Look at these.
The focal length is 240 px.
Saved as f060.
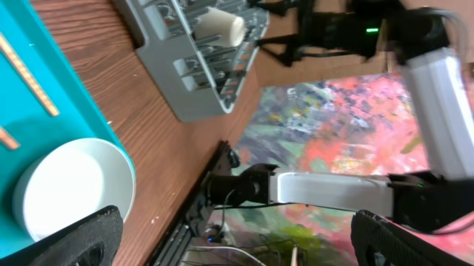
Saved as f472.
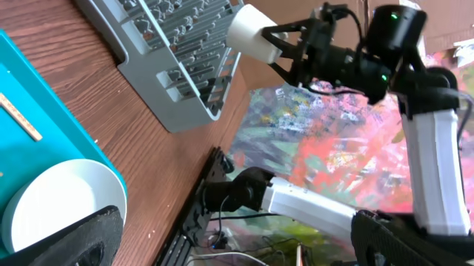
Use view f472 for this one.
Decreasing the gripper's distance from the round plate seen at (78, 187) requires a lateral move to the left.
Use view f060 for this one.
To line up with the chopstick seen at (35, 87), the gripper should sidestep left.
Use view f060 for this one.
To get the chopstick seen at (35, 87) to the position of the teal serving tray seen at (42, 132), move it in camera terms 0 in right, 2 in down and 0 in forward.
